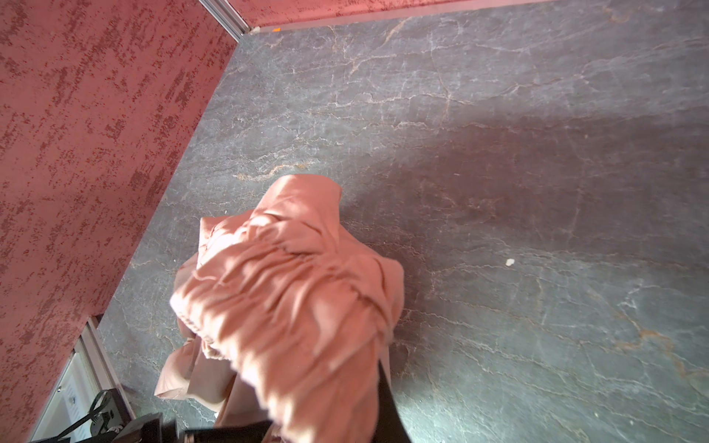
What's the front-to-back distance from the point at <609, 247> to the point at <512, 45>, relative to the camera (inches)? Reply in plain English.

By about 3.3in.

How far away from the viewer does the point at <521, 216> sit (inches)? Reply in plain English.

Its depth is about 9.3in.

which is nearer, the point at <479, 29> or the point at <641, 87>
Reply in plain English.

The point at <641, 87> is in front.

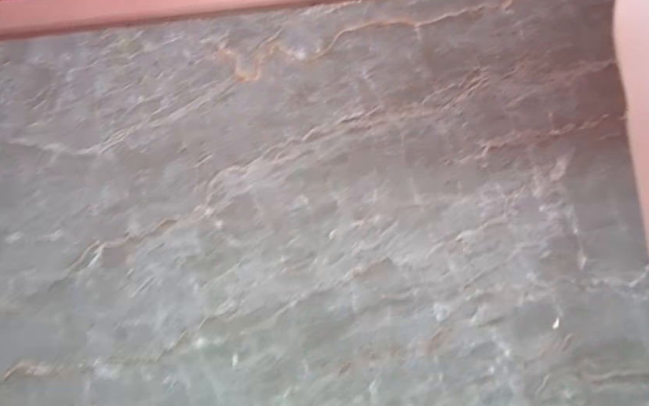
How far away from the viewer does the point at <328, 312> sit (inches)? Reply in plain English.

Its depth is about 9.0in.

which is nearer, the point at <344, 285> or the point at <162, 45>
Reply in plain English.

The point at <344, 285> is in front.

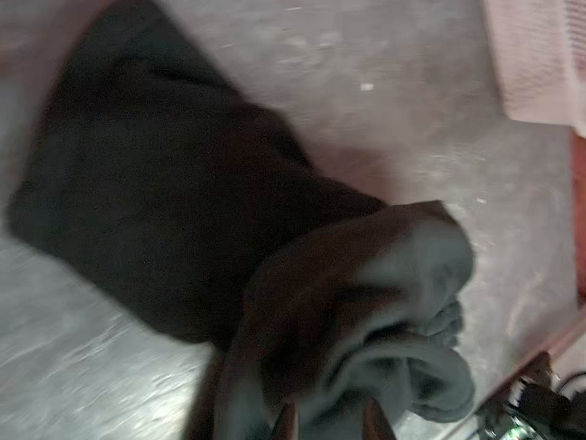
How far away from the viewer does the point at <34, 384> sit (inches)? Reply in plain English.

Its depth is about 9.2in.

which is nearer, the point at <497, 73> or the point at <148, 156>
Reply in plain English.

The point at <148, 156> is in front.

